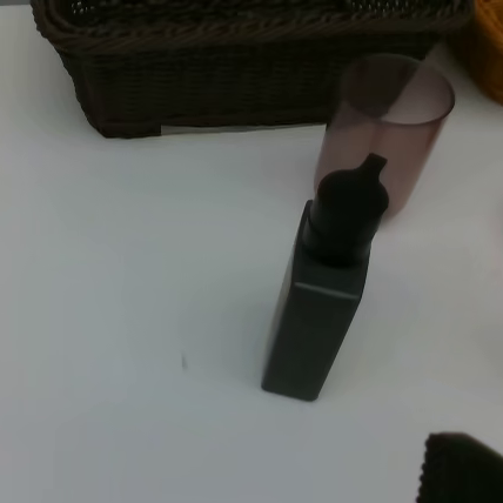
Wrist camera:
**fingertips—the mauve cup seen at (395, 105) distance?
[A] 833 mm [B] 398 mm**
[B] 398 mm

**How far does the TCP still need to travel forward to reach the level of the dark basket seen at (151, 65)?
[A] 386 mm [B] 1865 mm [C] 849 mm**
[A] 386 mm

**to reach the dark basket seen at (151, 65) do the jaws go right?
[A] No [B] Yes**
[A] No

